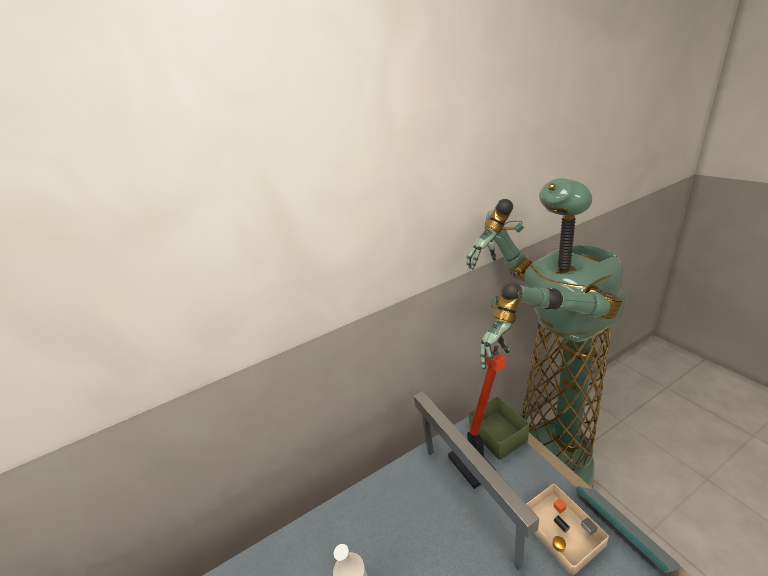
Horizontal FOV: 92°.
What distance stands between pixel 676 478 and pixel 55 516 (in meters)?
2.685

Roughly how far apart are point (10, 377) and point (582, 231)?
229.4cm

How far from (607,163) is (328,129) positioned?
1.442 m

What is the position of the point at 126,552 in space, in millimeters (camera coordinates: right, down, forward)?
(-947, 972, 1363)

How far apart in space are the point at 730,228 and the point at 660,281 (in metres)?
0.503

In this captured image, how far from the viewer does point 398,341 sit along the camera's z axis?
1.604 metres

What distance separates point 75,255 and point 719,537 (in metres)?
2.712

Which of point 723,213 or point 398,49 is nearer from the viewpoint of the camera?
point 398,49

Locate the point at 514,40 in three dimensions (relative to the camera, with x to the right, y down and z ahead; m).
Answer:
(0.464, -0.879, 1.317)

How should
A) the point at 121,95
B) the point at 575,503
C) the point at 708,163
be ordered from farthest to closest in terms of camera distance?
the point at 708,163
the point at 575,503
the point at 121,95

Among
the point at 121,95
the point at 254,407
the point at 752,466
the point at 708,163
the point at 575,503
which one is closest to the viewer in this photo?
the point at 121,95

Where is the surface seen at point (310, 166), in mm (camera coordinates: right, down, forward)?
(-228, -377, 1149)

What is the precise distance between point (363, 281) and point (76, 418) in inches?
38.71

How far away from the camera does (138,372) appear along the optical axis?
114.1 cm

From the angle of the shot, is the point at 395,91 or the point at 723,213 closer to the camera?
the point at 395,91

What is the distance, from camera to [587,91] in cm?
157.3

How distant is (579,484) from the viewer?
1236 mm

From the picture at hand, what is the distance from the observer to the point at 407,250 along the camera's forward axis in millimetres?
1446

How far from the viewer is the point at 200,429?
4.310 feet

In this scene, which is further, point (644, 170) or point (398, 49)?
point (644, 170)

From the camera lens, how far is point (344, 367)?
1517 mm

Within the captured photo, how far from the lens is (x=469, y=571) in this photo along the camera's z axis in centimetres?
101.6

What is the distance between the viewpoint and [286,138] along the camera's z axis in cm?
108.6
